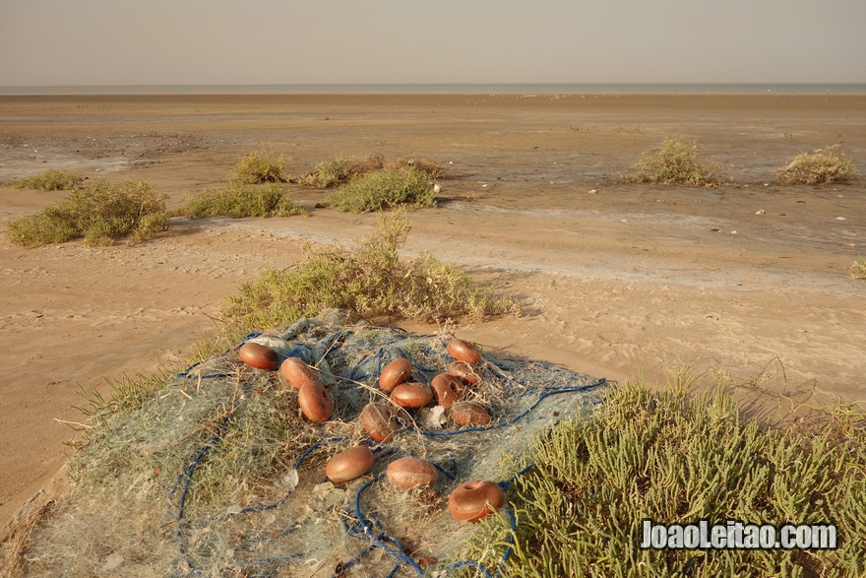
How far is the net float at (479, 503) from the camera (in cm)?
286.7
